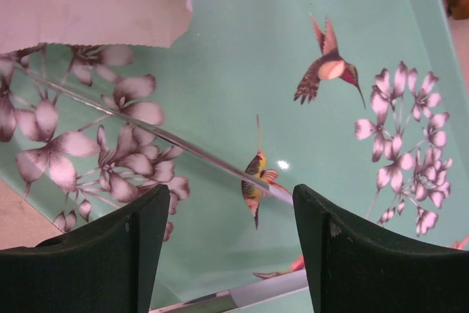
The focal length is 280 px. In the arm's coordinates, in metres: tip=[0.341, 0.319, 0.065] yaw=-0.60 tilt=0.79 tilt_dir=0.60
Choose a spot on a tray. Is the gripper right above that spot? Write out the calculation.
Tray: at (245, 78)
Going straight down, the gripper lands at: (207, 171)
Error right in the image ~ 0.028 m
Error up in the image ~ 0.062 m
Image right, in the arm's axes = (cos(yaw), sin(yaw)) = (cos(-0.60), sin(-0.60)) = (0.825, -0.565)
Image up, in the arm's axes = (-sin(yaw), cos(yaw)) = (0.565, 0.825)
Move = error right * image right + error up * image up = 0.028 * (0.825, -0.565) + 0.062 * (0.565, 0.825) = (0.058, 0.035) m
Target = tip + move = (0.341, 0.319) + (0.058, 0.035) = (0.399, 0.354) m
Length of the move = sqrt(0.058**2 + 0.035**2) = 0.068 m
Lined up (within 0.02 m)? 0.068 >= 0.02, so no
